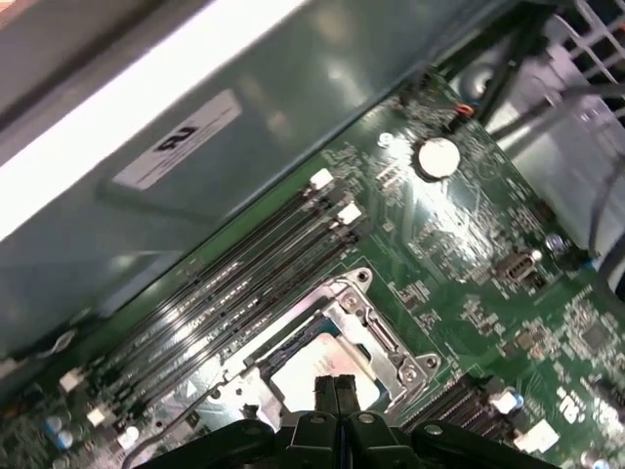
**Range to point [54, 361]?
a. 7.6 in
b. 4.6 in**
a.

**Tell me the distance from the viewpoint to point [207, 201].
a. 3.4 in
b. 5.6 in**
b.

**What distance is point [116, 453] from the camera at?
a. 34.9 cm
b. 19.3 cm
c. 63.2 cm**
b.

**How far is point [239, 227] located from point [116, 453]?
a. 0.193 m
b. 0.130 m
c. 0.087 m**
b.

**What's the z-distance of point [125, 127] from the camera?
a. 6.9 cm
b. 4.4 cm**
b.

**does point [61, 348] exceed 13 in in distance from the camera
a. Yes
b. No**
b.

